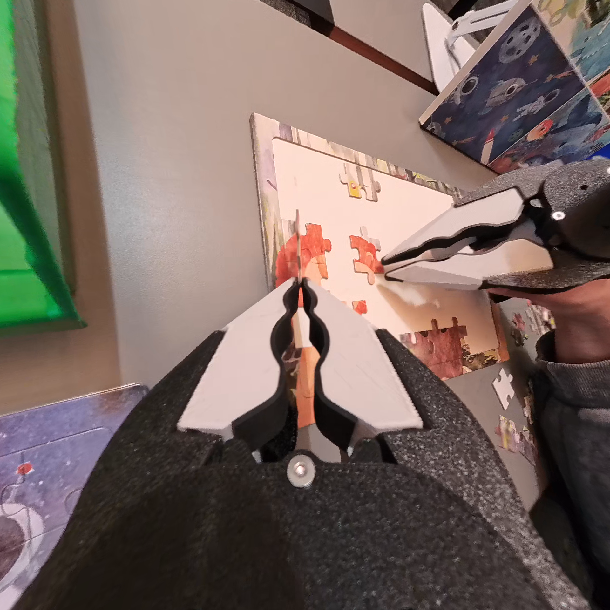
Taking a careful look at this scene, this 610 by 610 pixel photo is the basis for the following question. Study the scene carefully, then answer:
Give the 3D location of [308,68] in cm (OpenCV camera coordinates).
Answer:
(0.3, -20.6, 22.2)

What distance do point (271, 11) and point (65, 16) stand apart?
0.155m

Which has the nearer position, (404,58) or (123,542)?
(123,542)

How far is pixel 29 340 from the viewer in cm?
10.6

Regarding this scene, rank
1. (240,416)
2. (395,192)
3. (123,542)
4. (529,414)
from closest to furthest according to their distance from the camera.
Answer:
(123,542)
(240,416)
(395,192)
(529,414)

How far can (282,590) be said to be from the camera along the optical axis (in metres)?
0.038

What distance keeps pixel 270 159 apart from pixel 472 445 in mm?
195

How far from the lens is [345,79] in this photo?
0.246 m

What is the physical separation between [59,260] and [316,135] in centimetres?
19.7

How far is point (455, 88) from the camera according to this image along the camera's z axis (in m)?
0.266

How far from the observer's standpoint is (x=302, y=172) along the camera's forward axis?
197 mm

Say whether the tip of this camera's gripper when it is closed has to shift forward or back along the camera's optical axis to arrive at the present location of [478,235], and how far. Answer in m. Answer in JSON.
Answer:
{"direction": "forward", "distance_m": 0.045}

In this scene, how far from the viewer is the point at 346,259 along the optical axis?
0.205 m

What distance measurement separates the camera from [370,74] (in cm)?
26.9

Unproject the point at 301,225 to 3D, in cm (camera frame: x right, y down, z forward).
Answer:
(-0.3, -5.8, 18.7)

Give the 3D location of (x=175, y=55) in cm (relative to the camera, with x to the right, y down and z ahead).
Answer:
(-8.2, -15.8, 16.2)

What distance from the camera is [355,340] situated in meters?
0.091

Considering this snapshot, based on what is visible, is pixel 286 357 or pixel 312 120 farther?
pixel 312 120

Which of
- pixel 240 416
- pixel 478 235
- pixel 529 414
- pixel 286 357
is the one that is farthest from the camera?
pixel 529 414

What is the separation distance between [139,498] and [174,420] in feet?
0.055

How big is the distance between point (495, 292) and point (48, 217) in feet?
0.970

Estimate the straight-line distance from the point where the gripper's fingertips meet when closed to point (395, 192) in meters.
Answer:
0.165

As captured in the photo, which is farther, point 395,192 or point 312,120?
point 395,192

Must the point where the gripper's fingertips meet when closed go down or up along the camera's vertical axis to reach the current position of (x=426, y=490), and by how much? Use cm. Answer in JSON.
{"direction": "down", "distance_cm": 5.0}

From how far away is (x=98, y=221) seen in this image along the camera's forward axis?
125mm

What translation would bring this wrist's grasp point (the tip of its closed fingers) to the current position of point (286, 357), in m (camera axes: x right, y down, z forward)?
(-0.012, 0.047, 0.009)

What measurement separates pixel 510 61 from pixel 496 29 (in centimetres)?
3.5
